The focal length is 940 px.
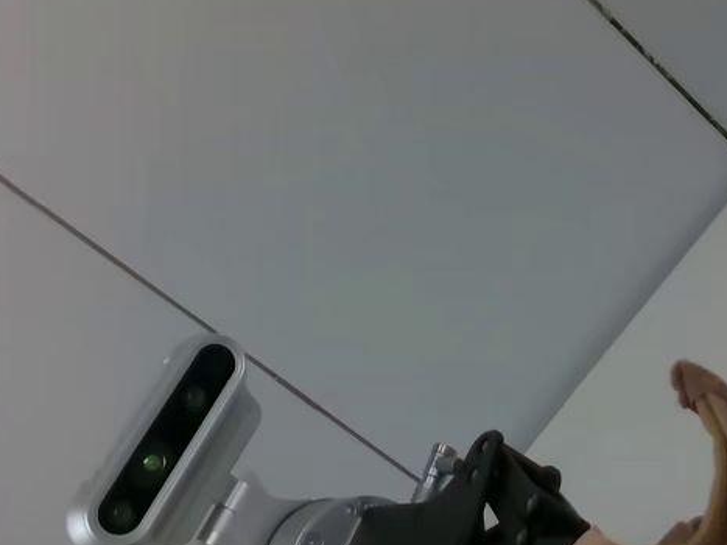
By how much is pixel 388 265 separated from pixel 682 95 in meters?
0.290

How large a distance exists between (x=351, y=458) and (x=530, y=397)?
165mm

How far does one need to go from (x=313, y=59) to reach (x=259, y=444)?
0.316 meters

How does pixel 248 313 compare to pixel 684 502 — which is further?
pixel 248 313

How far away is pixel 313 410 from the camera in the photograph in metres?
0.793

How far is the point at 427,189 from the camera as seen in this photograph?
778 mm

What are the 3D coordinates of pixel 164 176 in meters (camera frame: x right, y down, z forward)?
(-0.152, -0.073, 0.738)

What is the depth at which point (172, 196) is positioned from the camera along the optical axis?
0.741m

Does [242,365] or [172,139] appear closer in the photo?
[242,365]

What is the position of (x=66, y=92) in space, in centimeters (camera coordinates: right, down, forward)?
(-21.8, -13.2, 71.5)

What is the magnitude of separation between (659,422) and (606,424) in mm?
60

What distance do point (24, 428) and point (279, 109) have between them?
1.035 ft

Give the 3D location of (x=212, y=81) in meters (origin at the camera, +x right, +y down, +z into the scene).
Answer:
(-0.115, -0.146, 0.733)

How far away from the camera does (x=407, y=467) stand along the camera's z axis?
2.673 feet

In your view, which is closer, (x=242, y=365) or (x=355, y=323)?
(x=242, y=365)

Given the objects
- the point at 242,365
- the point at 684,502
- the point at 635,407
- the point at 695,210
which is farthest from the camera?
the point at 695,210

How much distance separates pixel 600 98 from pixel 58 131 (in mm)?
433

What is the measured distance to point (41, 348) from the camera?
0.741 meters

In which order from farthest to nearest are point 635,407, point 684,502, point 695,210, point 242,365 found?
point 695,210 > point 635,407 > point 684,502 > point 242,365

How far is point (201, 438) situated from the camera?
0.369 metres

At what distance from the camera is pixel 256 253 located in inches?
29.94

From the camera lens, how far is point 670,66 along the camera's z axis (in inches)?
30.39

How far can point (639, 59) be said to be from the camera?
2.586 feet
